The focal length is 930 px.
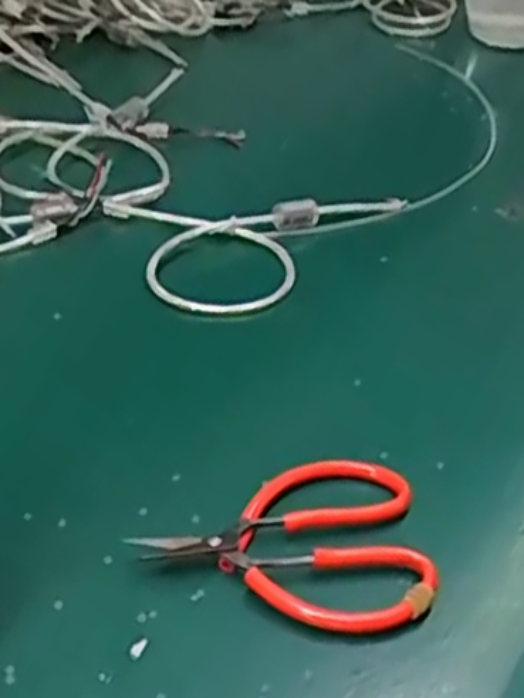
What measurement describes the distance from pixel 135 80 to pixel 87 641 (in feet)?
1.790

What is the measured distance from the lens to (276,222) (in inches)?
22.28

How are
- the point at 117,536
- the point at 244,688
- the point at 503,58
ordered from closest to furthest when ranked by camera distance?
1. the point at 244,688
2. the point at 117,536
3. the point at 503,58

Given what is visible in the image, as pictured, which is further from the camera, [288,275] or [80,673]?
[288,275]

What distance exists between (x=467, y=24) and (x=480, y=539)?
0.572m

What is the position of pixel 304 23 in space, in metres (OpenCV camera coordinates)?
(0.038, -0.285, 0.843)

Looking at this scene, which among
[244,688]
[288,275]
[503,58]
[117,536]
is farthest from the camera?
[503,58]

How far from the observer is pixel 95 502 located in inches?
15.61

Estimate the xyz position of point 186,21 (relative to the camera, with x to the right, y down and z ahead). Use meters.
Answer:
(-0.063, -0.275, 0.811)

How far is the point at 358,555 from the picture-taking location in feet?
1.184

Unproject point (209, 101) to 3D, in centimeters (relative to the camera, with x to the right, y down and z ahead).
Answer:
(-4.7, -22.0, 85.3)

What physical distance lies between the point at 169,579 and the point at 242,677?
0.176 feet

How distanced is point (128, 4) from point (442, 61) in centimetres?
25.9

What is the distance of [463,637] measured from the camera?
1.106 feet

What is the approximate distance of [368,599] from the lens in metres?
0.357

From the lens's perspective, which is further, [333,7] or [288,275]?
[333,7]

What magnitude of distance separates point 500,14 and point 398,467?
1.727 feet

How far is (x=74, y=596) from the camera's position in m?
0.355

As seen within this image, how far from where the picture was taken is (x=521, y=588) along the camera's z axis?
0.356 metres

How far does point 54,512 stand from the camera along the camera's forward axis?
15.44 inches

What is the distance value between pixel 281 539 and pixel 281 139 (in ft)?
1.768

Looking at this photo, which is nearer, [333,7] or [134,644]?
[134,644]

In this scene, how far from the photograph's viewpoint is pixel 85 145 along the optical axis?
648mm
